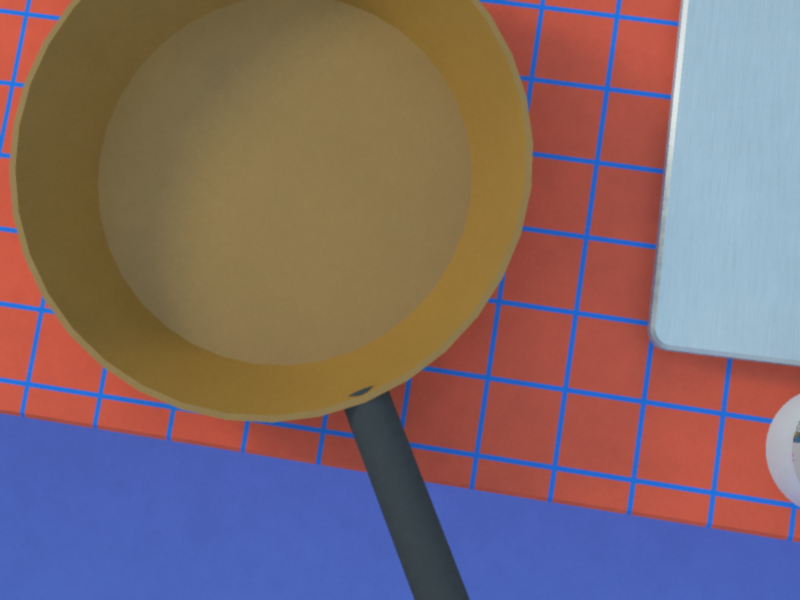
- line length the point at (564, 573) to the pan seen at (277, 209) (millimetres): 699
- d(the point at (645, 224), the point at (362, 179)) (millimetres): 139
- the pan seen at (277, 209) range from camera (millimetres): 511
- depth reading for the point at (645, 224) (millimetres): 502
- the point at (154, 226) depth estimate (millimetres): 514
